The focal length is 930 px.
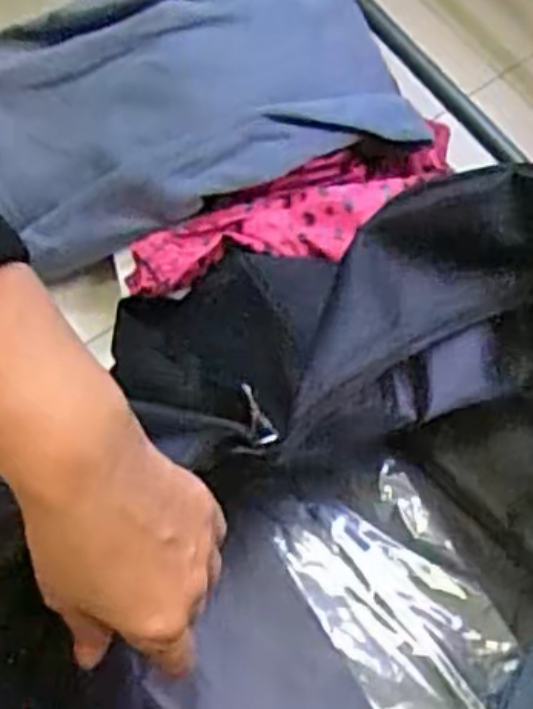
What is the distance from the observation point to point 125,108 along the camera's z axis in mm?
612

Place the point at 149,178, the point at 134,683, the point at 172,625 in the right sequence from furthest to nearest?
the point at 149,178 > the point at 134,683 > the point at 172,625

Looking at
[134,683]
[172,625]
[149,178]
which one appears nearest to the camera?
[172,625]

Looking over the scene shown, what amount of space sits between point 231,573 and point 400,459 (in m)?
0.13

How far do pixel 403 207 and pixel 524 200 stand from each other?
6.1cm

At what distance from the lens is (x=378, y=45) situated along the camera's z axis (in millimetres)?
650

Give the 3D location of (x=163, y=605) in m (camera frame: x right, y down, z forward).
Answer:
(-0.041, 0.100, 0.369)

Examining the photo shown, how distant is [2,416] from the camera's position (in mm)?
321

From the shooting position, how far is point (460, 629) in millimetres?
581

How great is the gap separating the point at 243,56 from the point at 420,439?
27.5 centimetres

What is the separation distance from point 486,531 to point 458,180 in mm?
239

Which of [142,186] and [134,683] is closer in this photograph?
[134,683]

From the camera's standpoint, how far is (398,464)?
2.001ft

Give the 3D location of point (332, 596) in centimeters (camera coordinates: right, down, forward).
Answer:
(4.2, 15.3, 59.0)

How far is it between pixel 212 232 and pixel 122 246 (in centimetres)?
6.7

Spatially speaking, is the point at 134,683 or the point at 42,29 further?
the point at 42,29

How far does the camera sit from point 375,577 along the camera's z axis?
59.2 centimetres

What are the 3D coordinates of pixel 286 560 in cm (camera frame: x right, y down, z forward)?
(1.3, 13.2, 59.4)

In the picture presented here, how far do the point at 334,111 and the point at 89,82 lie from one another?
0.16 meters

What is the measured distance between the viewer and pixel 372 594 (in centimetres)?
58.9

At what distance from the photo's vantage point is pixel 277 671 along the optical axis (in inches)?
22.63

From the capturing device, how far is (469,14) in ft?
2.54
